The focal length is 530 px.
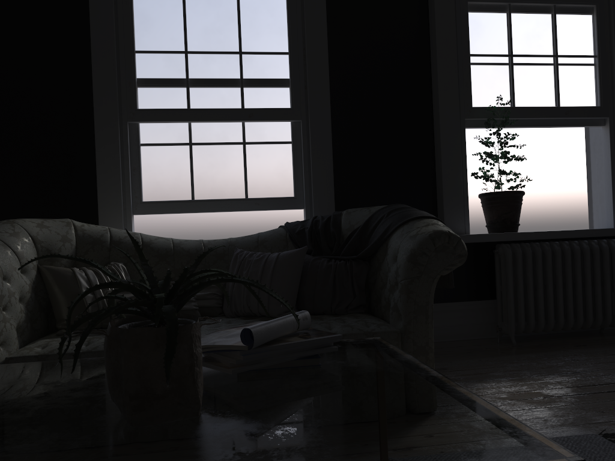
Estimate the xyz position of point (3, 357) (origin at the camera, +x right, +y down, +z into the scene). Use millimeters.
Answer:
(-1486, 569, 2606)

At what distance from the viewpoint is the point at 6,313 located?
107 inches

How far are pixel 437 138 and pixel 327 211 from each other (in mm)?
1162

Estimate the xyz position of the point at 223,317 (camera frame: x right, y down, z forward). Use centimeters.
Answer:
(-54, 49, 338)

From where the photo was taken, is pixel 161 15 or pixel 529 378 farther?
pixel 161 15

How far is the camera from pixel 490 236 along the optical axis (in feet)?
14.3

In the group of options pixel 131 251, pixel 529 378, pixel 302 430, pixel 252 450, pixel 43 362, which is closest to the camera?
pixel 252 450

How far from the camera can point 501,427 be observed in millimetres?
952

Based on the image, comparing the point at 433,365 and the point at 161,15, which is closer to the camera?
the point at 433,365

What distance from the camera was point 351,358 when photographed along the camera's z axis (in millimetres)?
1550

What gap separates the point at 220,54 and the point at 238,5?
42cm

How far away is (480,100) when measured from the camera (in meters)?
4.59

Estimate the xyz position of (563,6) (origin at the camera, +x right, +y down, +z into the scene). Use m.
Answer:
(2.27, -2.08, 4.72)

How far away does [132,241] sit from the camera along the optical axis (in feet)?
3.51

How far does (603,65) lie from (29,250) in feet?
15.9

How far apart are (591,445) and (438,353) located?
74.4 inches

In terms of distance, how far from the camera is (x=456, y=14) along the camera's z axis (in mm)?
4544

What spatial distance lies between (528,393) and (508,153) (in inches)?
92.3

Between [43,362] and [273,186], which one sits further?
[273,186]

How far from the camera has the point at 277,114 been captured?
14.1ft

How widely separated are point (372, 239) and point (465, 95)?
1920 mm

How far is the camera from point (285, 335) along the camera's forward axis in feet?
5.05

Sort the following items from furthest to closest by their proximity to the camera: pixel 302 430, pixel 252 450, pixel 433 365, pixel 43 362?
pixel 433 365
pixel 43 362
pixel 302 430
pixel 252 450
